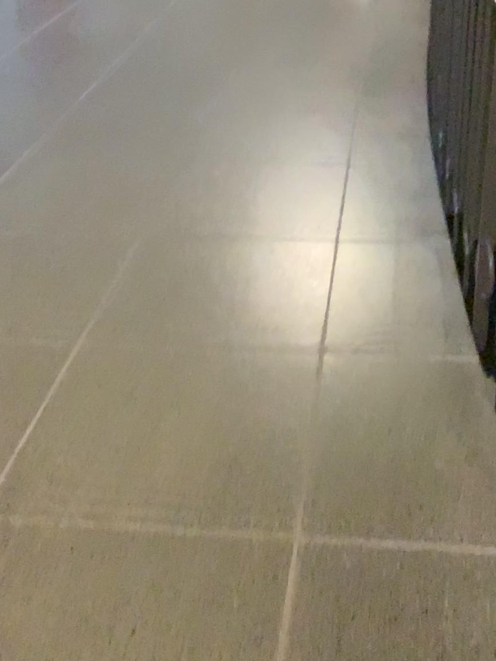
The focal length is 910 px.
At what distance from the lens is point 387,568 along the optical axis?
1.86m

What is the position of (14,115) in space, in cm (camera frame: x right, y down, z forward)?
(-112, -103, 432)

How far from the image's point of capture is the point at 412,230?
10.1 feet

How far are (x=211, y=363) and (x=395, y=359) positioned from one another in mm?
495

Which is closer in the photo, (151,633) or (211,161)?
(151,633)

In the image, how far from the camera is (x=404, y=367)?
2.43 meters

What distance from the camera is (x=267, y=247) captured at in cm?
303

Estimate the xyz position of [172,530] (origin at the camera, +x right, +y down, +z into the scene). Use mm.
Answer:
(-157, 417, 1981)

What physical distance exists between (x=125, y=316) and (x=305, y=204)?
92cm

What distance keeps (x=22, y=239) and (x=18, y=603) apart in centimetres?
162

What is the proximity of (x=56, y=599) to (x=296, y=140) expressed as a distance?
2457 millimetres

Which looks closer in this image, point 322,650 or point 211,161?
point 322,650

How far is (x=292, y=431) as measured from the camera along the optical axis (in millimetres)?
2228

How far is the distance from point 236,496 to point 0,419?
67 cm

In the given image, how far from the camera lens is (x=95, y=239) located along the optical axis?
3.16m

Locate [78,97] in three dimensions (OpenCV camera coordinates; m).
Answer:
(-0.84, -1.15, 4.48)

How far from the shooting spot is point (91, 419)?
7.60 feet

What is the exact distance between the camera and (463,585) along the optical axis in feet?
5.95

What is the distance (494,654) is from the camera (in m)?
1.68

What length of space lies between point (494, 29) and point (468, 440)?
1.06m
